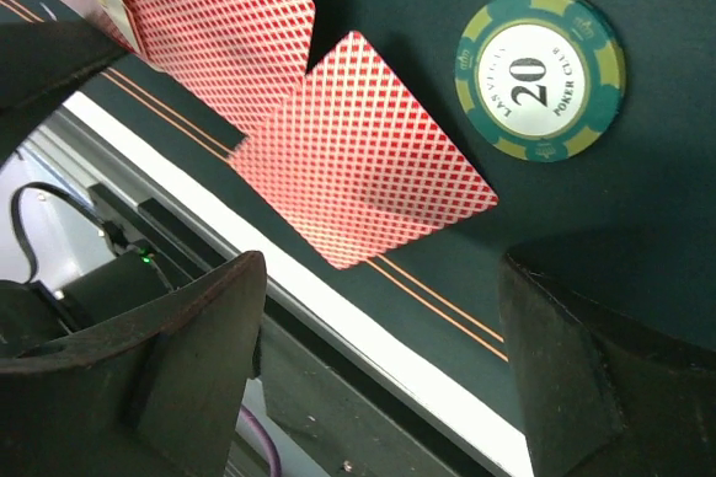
**Question:** gap between jaw tips and the green chip, in centimeters? Leave out the unit.
**Answer:** 7

